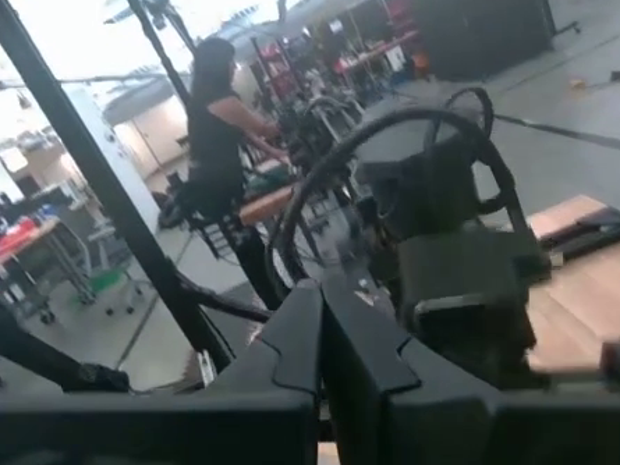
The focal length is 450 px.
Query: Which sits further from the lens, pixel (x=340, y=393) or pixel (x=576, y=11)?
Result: pixel (x=576, y=11)
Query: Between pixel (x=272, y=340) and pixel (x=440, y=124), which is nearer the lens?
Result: pixel (x=272, y=340)
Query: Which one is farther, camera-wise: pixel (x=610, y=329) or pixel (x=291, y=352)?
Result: pixel (x=610, y=329)
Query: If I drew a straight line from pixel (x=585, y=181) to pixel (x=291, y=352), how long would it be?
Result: 319.2 cm
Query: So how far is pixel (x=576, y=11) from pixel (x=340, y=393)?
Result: 698.7 cm
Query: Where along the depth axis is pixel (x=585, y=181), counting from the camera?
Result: 278.6 cm
